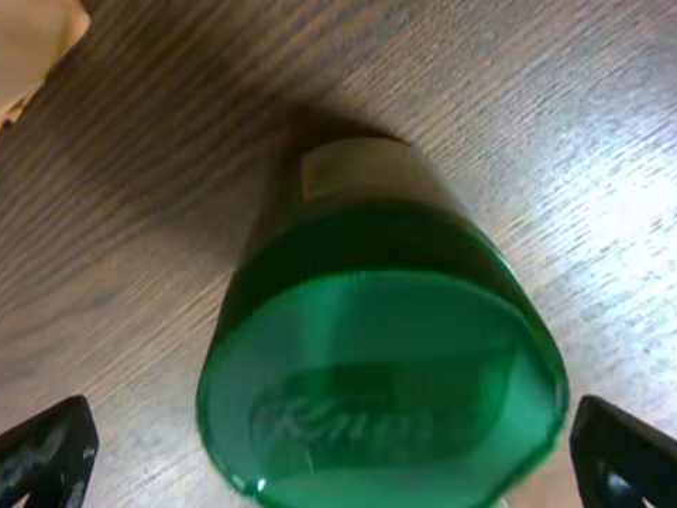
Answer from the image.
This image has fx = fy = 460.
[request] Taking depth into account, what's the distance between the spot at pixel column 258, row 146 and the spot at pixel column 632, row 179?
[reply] 12 cm or so.
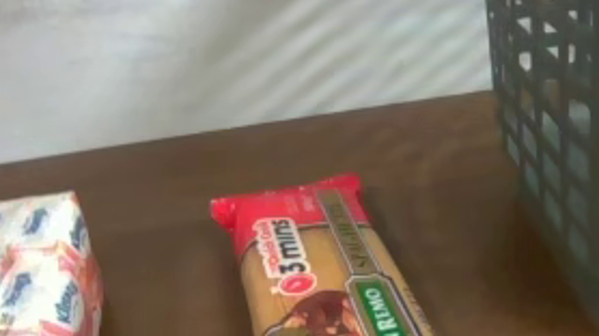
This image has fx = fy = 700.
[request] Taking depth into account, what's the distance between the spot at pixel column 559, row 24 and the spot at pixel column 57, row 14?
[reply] 41 cm or so.
